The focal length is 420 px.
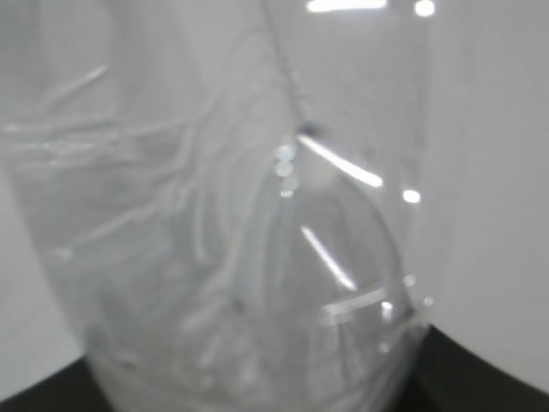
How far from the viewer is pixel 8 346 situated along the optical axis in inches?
11.17

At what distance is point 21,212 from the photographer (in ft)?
0.983

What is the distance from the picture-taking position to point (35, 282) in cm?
31.1

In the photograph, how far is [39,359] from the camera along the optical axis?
0.305 meters

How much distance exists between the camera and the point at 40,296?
314mm

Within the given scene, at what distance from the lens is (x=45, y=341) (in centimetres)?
31.2

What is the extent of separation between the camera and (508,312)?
28.0 centimetres

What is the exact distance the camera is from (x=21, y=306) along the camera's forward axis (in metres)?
0.299

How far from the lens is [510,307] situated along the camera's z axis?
281mm
